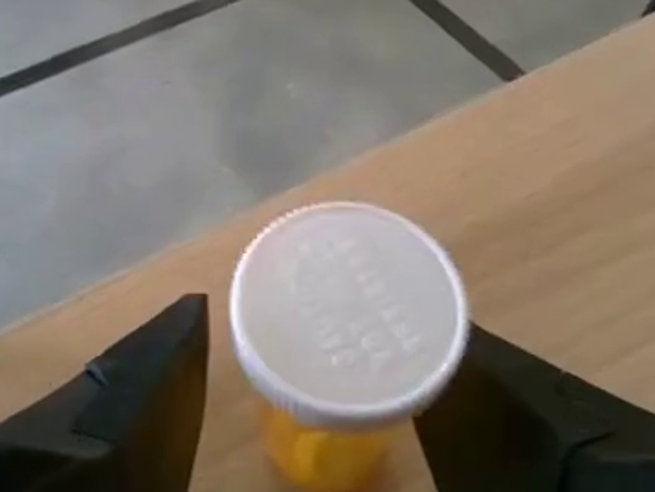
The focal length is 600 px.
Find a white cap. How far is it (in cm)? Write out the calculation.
Location: (349, 307)
Opposite edges: (230, 315), (466, 315)
Apparent span = 466 - 230 = 236 px
Real span ≈ 2.8 cm
Distance = focal length · real span / apparent span = 600 · 2.8 / 236 = 7.1 cm
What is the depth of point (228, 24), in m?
1.715
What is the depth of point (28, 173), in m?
1.468
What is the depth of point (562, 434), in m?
0.061
